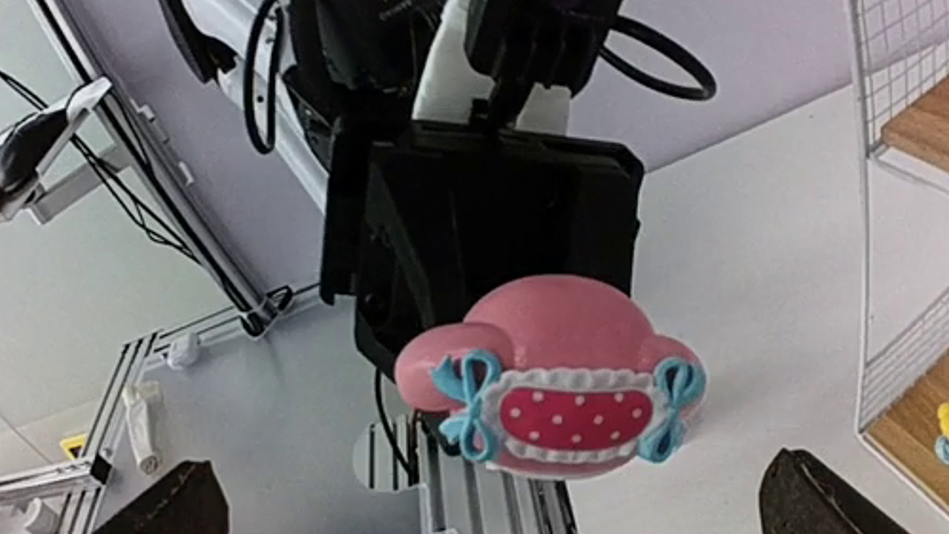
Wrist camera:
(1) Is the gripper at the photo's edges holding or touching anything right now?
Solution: No, its dark jaws are open with nothing between their tips.
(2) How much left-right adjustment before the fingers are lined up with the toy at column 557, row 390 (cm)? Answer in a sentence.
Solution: Relative to the jaws, the side-to-side position of the toy at column 557, row 390 is 1.1 cm right.
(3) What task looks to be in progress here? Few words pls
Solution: Possibly robotic pick-and-place; unclear from one frame
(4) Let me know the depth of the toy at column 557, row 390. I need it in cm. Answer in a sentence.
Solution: The depth of the toy at column 557, row 390 is 10.1 cm.
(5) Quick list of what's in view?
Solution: Pink figure with blue bows, black equipment, cables, metal framing, white wire rack with wooden shelves, dark gripper jaws
